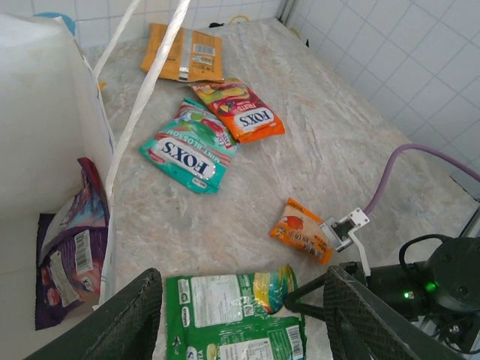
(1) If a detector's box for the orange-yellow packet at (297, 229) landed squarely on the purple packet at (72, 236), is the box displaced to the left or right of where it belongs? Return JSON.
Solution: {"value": "left"}
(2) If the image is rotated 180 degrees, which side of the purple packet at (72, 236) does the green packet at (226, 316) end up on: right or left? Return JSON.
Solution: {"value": "left"}
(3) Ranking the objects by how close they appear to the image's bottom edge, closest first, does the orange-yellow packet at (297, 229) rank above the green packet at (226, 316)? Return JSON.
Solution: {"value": "no"}
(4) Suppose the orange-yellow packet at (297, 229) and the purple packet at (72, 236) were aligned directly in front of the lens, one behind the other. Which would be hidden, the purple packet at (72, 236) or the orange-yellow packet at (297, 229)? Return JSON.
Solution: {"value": "the orange-yellow packet"}
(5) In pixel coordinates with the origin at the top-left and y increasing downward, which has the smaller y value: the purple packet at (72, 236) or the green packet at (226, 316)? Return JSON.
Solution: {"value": "the purple packet"}
